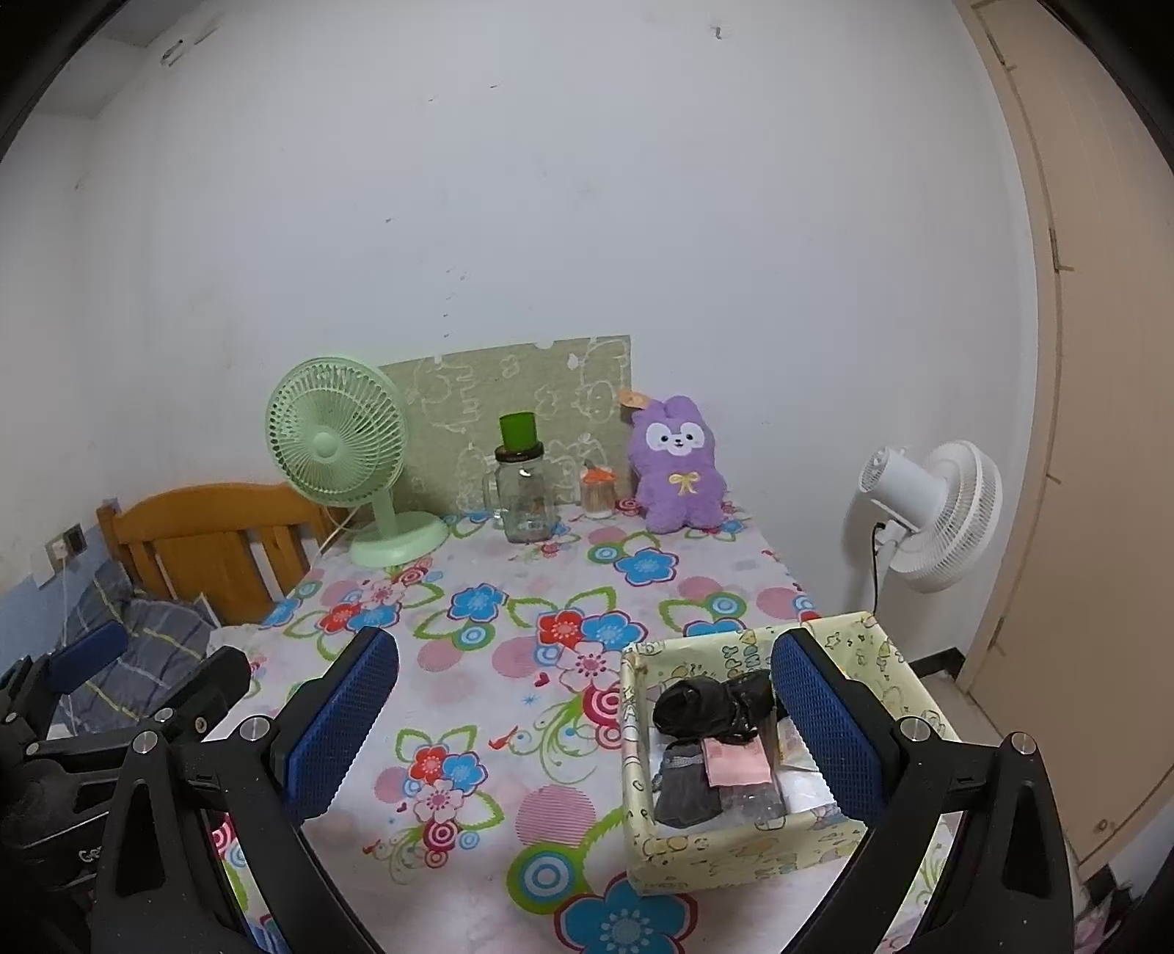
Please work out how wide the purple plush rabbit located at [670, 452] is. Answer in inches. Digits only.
5
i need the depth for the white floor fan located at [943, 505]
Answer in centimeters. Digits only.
60
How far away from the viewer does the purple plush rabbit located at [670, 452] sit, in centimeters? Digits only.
66
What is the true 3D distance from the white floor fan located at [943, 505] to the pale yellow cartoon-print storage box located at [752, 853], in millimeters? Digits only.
710
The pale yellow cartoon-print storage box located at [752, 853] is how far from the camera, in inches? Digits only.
6
